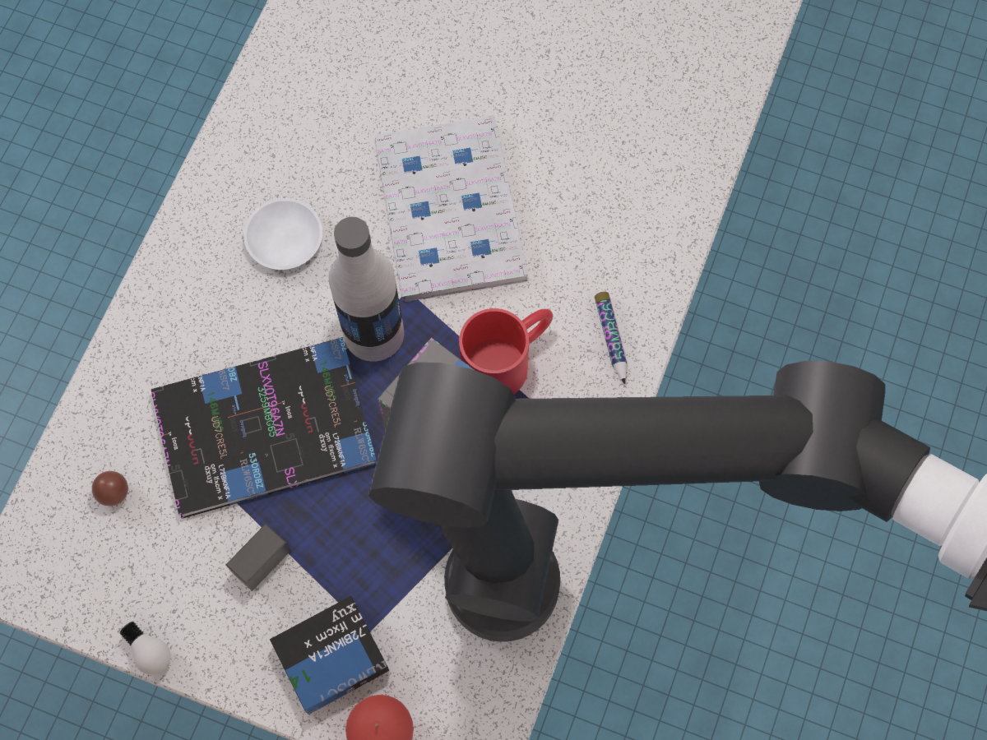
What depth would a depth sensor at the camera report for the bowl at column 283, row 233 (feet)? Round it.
Roughly 5 ft

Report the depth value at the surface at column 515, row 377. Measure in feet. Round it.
Roughly 5 ft

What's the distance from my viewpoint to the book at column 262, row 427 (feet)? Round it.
Roughly 5 ft

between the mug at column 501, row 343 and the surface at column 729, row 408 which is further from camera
The mug at column 501, row 343

